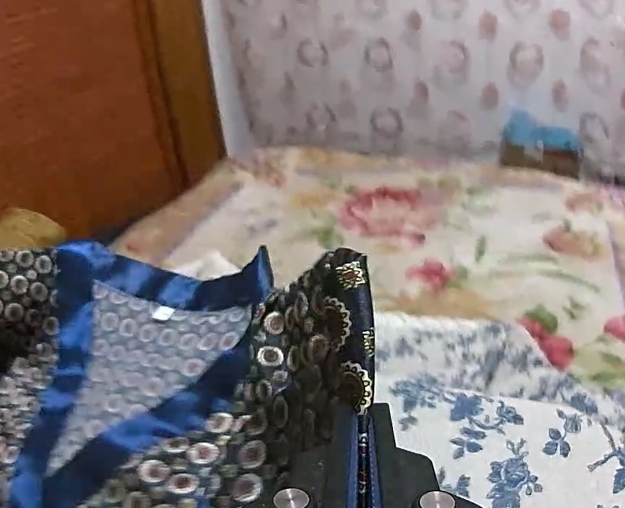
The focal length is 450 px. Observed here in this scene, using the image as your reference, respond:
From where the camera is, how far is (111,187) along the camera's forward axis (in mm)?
1151

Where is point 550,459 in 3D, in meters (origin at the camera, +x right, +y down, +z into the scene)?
(0.129, 0.111, 0.199)

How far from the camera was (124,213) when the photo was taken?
1208 mm

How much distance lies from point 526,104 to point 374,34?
28.40 inches

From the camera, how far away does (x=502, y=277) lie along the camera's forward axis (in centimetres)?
79.3

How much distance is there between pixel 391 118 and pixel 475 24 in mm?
586

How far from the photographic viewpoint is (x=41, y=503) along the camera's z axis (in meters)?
0.210

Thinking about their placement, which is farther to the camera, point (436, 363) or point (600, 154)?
point (600, 154)

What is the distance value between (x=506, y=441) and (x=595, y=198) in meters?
1.072

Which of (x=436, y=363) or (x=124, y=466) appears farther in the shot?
(x=436, y=363)

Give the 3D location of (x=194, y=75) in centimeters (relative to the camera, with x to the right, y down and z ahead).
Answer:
(-49.9, -74.4, 170.5)

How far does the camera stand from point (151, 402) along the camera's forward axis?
11.00 inches

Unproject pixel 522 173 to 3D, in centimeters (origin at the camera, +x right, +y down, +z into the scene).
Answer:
(61.5, -25.2, 120.3)

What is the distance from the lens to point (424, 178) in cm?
123.8

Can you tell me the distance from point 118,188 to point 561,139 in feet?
5.258

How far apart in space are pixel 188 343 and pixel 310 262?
0.619 m

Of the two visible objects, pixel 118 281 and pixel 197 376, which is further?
pixel 118 281

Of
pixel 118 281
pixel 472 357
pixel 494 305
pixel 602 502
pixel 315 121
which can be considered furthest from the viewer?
pixel 315 121

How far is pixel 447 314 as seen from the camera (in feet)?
2.355

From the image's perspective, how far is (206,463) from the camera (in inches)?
9.13

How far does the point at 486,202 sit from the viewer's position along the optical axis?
42.12 inches

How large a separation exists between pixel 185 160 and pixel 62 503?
129.9 centimetres

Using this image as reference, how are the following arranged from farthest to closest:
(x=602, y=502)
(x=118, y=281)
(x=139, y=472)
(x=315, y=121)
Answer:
(x=315, y=121), (x=118, y=281), (x=139, y=472), (x=602, y=502)
